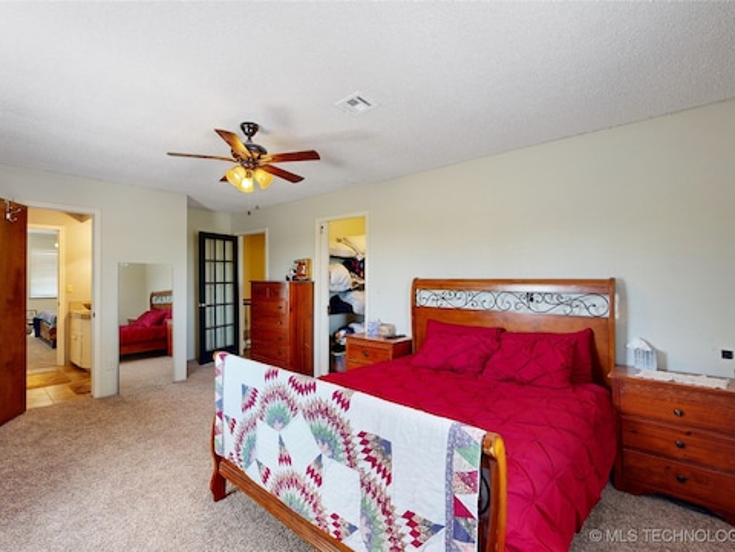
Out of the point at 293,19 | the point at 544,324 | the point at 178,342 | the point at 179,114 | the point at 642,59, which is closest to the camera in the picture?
the point at 293,19

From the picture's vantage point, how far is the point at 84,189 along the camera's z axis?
3.97m

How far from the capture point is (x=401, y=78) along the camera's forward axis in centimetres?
217

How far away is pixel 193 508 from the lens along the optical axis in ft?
7.12

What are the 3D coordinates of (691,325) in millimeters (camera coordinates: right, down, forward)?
(2170, 340, 2749)

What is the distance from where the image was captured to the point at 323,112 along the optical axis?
8.37 feet

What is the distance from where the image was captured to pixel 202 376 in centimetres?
504

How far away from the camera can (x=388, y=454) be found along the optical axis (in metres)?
1.42

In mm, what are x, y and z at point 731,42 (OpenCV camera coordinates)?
(1751, -1135, 1994)

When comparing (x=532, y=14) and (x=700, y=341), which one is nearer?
(x=532, y=14)

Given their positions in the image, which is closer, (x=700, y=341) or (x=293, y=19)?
(x=293, y=19)

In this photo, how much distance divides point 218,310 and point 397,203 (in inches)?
145

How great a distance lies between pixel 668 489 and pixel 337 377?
2137 millimetres

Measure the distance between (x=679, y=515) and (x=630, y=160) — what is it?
2.33 meters

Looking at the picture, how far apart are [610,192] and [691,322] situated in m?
1.05

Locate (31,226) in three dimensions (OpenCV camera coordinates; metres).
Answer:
(-4.76, -0.70, 4.83)

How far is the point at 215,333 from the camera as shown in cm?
604

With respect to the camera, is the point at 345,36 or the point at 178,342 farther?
the point at 178,342

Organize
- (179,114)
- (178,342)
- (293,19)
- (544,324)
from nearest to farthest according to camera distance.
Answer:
(293,19), (179,114), (544,324), (178,342)

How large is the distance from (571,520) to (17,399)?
185 inches

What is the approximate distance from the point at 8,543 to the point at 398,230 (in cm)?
382

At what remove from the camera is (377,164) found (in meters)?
3.76

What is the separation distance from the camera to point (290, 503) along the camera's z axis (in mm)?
1790
